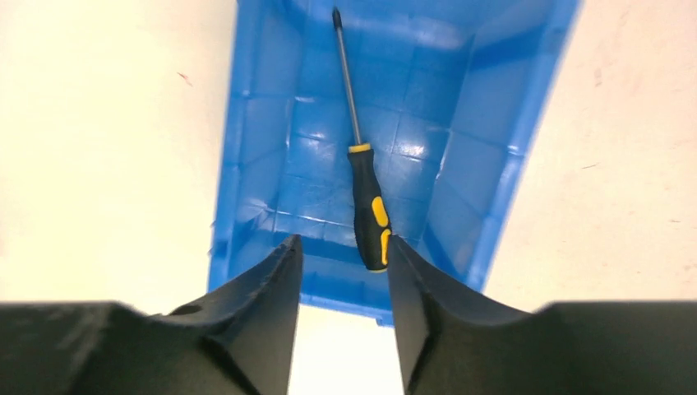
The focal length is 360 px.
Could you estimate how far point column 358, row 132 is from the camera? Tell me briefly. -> It's about 11.2 inches away.
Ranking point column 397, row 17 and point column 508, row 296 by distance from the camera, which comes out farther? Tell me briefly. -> Point column 508, row 296.
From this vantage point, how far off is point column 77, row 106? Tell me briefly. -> Close to 11.6 inches.
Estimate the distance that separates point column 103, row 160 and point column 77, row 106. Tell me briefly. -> Just about 1.9 inches.
